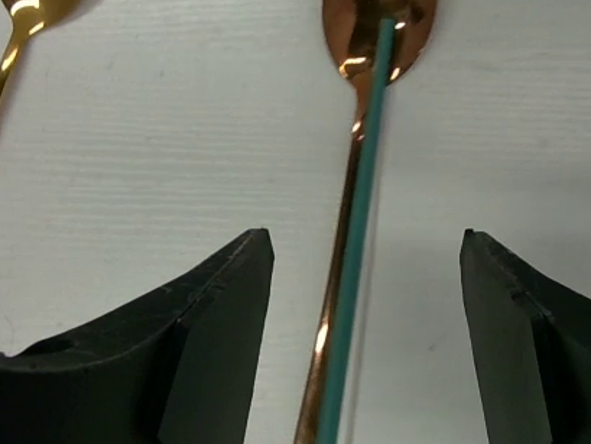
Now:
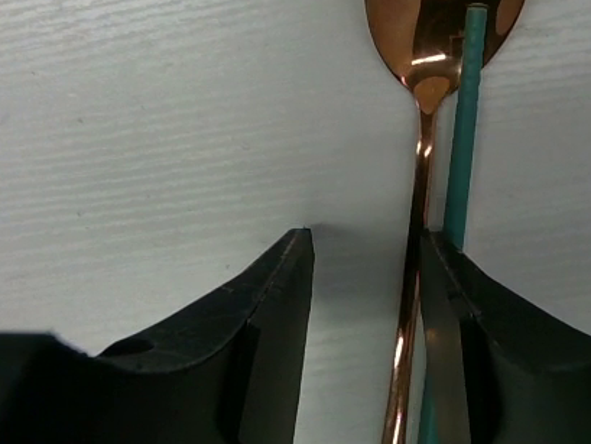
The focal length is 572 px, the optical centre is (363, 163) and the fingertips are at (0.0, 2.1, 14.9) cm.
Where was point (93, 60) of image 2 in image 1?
[179, 34]
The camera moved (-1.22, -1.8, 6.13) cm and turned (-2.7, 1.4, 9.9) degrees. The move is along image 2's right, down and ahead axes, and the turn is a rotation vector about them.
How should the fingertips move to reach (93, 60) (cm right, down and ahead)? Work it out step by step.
Same point in image 1: (179, 34)
Lens distortion: small
Without the rotation = (179, 34) rotated by (2.7, -1.4, -9.9) degrees = (139, 40)
Disparity in x = 139 - 93 = 46 px
Pixels from centre = 139 - 363 = -224 px
Depth = (focal length × move right - pixels from centre × move ahead) / disparity = (572 × (-1.22) - (-224) × 6.13) / 46 = (-697.84 - (-1373.12)) / 46 = 675.28 / 46 = 14.7 cm
Right of the camera = (x - centre x) × depth / focal length = (93 - 363) × 14.7 / 572 = -6.9 cm
Down from the camera = (y - centre y) × depth / focal length = (60 - 163) × 14.7 / 572 = -2.6 cm
Offset = (right, down, depth) - fingertips = (-6.9, -2.6, 14.7) - (0.0, 2.1, 14.9) = (-6.9, -4.7, -0.2) cm
Between the fingers? no
